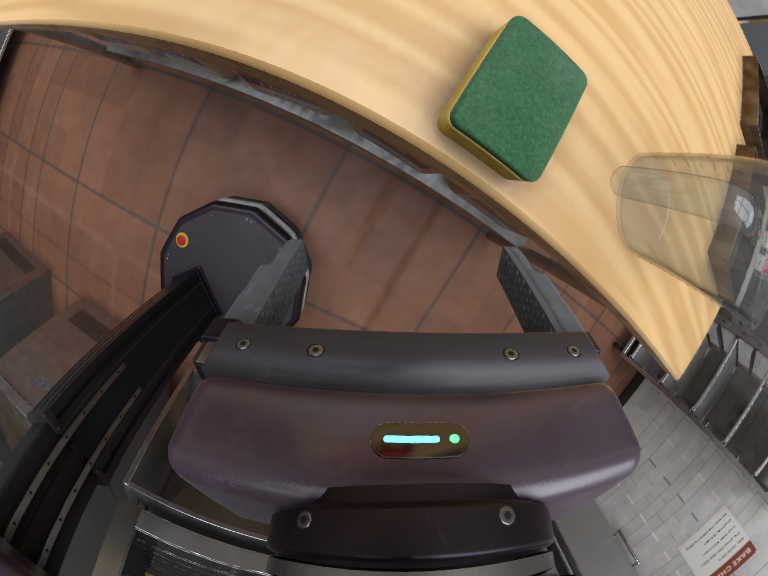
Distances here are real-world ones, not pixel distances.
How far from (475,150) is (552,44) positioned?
93mm

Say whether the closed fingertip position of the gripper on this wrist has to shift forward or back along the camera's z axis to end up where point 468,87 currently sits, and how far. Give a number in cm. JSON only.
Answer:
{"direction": "back", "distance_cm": 3.7}

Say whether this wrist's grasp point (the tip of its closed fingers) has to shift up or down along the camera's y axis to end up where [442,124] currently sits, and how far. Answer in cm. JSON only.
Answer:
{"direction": "up", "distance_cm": 7.7}

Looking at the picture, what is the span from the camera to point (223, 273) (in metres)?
0.809

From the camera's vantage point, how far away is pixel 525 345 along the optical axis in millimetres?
73

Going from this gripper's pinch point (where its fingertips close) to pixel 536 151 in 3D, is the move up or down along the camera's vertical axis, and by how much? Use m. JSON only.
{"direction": "up", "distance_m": 0.061}

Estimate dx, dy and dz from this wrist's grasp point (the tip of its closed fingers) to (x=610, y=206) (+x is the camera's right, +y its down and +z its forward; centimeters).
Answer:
(18.2, -5.2, 3.0)

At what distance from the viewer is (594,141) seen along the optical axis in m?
0.171

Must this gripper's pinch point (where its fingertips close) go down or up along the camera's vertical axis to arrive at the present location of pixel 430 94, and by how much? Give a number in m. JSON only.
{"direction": "up", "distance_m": 0.101}

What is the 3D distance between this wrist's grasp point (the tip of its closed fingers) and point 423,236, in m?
0.976

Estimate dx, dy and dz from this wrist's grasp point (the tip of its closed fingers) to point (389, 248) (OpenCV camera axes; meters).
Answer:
(0.010, -0.133, 0.952)

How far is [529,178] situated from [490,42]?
0.092 metres

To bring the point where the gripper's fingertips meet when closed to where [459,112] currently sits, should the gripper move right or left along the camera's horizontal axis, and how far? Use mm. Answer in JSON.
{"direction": "right", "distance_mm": 28}

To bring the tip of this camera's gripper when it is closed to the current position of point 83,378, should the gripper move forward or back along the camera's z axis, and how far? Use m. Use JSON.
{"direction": "forward", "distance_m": 0.130}

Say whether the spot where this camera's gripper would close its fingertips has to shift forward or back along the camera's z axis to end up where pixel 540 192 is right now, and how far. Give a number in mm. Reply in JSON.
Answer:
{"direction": "forward", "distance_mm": 20}

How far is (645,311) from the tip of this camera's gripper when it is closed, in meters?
0.306

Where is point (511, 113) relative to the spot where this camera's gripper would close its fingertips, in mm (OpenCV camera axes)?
(59, -78, -31)

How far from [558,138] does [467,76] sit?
6.6 centimetres

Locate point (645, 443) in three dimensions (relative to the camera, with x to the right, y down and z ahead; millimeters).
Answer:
(1949, 1159, 1356)

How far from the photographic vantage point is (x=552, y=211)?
0.189 meters
